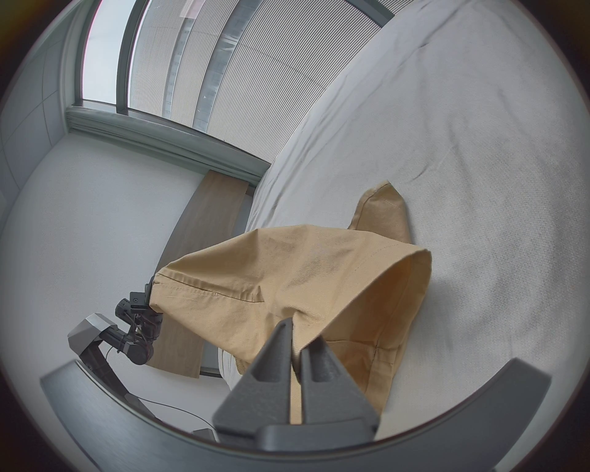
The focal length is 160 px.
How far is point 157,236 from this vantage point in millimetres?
899

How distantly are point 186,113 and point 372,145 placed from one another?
1.521 meters

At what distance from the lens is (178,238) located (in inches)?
35.91

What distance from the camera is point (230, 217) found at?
117.1cm

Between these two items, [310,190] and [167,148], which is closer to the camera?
[310,190]

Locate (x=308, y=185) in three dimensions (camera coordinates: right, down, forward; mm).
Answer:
(38, -143, 438)

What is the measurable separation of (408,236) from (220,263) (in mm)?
265

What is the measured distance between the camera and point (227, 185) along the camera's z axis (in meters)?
1.292

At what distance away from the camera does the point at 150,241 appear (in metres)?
0.854

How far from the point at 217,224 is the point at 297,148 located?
78.2cm

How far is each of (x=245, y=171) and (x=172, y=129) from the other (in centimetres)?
72.4

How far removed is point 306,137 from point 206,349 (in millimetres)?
1230

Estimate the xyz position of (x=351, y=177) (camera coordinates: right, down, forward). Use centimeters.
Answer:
(10.7, -11.1, 27.8)

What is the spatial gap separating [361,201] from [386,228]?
1.89 inches

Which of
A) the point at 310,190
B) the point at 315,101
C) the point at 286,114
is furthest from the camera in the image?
the point at 286,114

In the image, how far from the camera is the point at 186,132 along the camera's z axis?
3.247 ft

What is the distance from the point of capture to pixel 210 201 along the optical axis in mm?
1148

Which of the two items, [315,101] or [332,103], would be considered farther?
[315,101]

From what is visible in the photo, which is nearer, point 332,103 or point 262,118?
point 332,103

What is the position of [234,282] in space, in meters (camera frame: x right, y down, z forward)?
(-0.093, 0.071, 0.234)

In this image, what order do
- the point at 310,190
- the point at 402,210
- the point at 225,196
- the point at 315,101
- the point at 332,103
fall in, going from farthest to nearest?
the point at 225,196
the point at 315,101
the point at 332,103
the point at 310,190
the point at 402,210

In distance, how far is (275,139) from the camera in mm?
1160

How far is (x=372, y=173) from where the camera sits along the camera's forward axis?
23.2 centimetres
